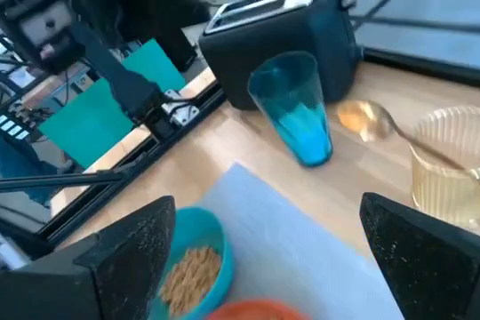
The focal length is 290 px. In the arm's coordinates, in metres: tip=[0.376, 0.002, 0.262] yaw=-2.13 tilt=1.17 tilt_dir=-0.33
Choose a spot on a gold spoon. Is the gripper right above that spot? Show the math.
Gold spoon: at (362, 116)
Spot straight below the gripper: below the picture
Offset right in the picture ~ 0.052 m
Offset up in the picture ~ 0.151 m
Picture right, in the arm's axes = (cos(yaw), sin(yaw)) = (cos(-2.13), sin(-2.13)) = (-0.531, -0.848)
Picture up, in the arm's axes = (-sin(yaw), cos(yaw)) = (0.848, -0.531)
Move = offset right * picture right + offset up * picture up = 0.052 * (-0.531, -0.848) + 0.151 * (0.848, -0.531) = (0.100, -0.124) m
Target = tip + move = (0.376, 0.002) + (0.100, -0.124) = (0.476, -0.122) m
Length of the move = sqrt(0.100**2 + (-0.124)**2) = 0.159 m
Lined up (within 0.02 m)? 0.159 >= 0.02, so no
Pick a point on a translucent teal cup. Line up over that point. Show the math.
Translucent teal cup: at (300, 107)
Spot straight below the gripper: below the picture
Offset right in the picture ~ -0.006 m
Offset up in the picture ~ 0.232 m
Picture right, in the arm's axes = (cos(yaw), sin(yaw)) = (cos(-2.13), sin(-2.13)) = (-0.531, -0.848)
Picture up, in the arm's axes = (-sin(yaw), cos(yaw)) = (0.848, -0.531)
Move = offset right * picture right + offset up * picture up = -0.006 * (-0.531, -0.848) + 0.232 * (0.848, -0.531) = (0.200, -0.118) m
Target = tip + move = (0.376, 0.002) + (0.200, -0.118) = (0.576, -0.116) m
Length of the move = sqrt(0.200**2 + (-0.118)**2) = 0.232 m
Lined up already (within 0.02 m)? 0.232 >= 0.02, so no
